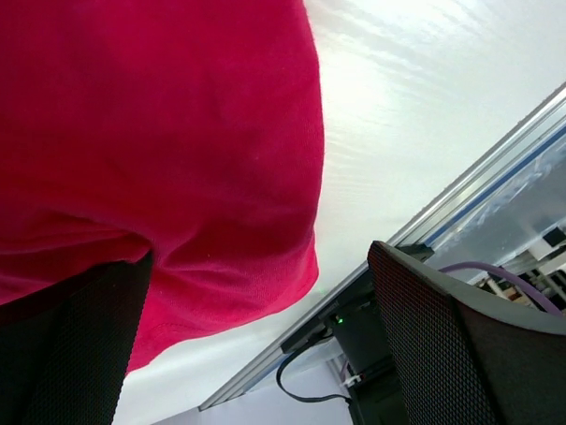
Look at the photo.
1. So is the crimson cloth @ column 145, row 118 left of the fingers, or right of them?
left
